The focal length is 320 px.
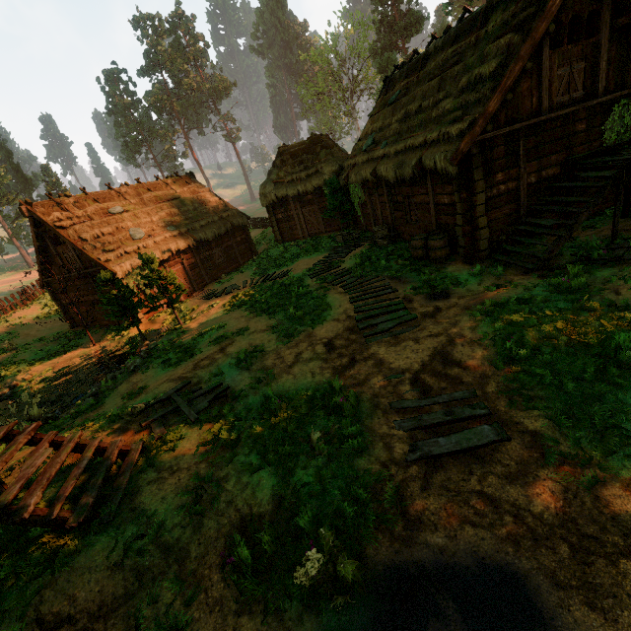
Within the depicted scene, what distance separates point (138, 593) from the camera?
3967 millimetres

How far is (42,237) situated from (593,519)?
2609 cm

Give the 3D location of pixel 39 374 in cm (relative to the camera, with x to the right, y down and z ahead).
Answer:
(-1389, 296, 1591)

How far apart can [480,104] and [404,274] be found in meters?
5.49

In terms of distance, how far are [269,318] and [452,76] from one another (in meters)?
11.1

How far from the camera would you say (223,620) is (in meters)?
3.47

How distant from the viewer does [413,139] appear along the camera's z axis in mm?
12148

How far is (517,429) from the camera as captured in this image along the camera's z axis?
175 inches

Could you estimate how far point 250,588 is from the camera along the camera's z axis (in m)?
3.54

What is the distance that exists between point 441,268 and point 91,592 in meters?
11.2

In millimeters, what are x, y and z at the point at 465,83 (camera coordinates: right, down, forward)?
(4944, -7635, 10375)

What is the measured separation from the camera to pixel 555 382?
194 inches

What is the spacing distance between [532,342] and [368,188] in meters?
14.1

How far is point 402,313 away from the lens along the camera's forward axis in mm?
8633

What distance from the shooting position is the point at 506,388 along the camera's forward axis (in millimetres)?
5145

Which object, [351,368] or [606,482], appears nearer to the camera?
[606,482]

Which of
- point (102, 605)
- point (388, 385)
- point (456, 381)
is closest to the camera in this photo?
point (102, 605)

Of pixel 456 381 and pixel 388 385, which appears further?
pixel 388 385

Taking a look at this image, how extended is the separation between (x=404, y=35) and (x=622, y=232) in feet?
155

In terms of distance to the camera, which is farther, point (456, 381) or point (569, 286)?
point (569, 286)

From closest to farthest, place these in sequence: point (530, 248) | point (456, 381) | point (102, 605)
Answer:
point (102, 605) → point (456, 381) → point (530, 248)

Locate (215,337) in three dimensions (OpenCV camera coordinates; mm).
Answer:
(-3628, 804, 11438)

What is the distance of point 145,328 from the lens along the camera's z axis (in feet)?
58.9
